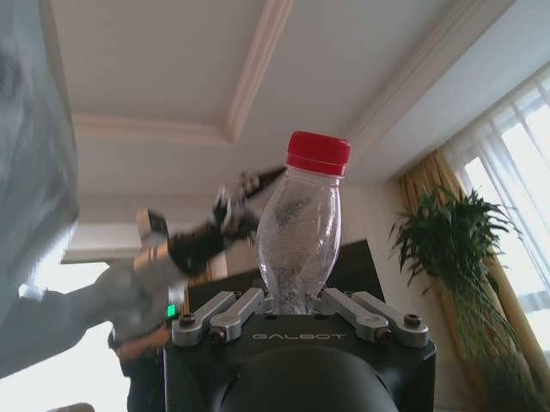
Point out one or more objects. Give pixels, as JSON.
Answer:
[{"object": "clear plastic bottle", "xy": [301, 233]}]

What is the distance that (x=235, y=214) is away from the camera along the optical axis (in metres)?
0.402
